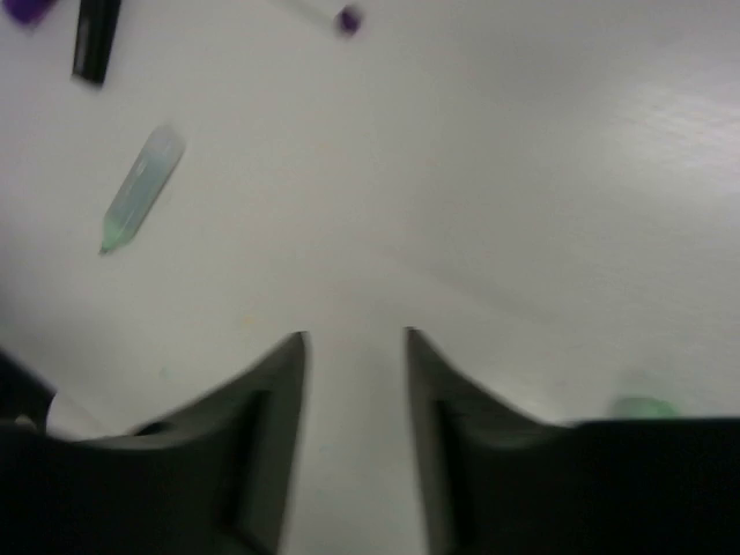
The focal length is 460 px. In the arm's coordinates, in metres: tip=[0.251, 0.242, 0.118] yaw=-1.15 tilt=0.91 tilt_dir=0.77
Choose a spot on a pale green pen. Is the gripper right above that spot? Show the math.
Pale green pen: pixel (160, 155)
Where the gripper would land: (439, 311)
Gap right in the picture ≈ -0.185 m
Gap up in the picture ≈ 0.099 m
Picture right, in the arm's axes = (cos(yaw), sin(yaw)) = (cos(-1.15), sin(-1.15)) = (0.408, -0.913)
Picture up, in the arm's axes = (-sin(yaw), cos(yaw)) = (0.913, 0.408)
Move = gap right × picture right + gap up × picture up = -0.185 × (0.408, -0.913) + 0.099 × (0.913, 0.408) = (0.015, 0.209) m
Target = tip + move = (0.251, 0.242) + (0.015, 0.209) = (0.266, 0.451) m
Distance to move = √(0.015² + 0.209²) = 0.210 m
Lined up (within 0.02 m)? 0.210 ≥ 0.02, so no
